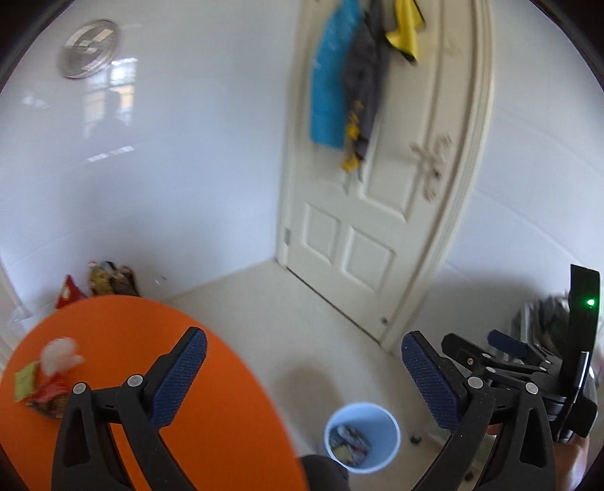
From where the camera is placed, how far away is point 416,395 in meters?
0.867

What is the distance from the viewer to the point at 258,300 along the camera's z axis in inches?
51.34

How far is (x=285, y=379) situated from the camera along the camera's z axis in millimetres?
919

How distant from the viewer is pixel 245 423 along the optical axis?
23.7cm

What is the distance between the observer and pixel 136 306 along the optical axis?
36.0cm

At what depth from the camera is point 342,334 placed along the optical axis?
1.178m

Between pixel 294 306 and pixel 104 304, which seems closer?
pixel 104 304

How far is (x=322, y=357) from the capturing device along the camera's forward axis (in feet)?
3.420

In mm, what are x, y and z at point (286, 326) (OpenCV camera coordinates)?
(-74, 385, 1180)

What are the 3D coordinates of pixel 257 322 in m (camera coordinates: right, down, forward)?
(-0.223, 0.365, 1.169)

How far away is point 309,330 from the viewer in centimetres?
117.5

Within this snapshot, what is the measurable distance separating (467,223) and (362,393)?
2.750 feet

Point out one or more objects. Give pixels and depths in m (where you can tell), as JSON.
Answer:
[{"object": "white panelled door", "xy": [362, 189]}, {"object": "orange round table", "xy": [211, 397], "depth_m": 0.260}, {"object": "light blue bin", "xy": [361, 438]}]

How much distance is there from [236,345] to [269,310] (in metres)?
0.293

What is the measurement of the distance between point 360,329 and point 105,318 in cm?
118.1

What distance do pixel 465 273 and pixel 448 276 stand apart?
0.079m

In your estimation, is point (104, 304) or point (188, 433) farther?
point (104, 304)

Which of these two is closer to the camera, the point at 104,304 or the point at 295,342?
the point at 104,304
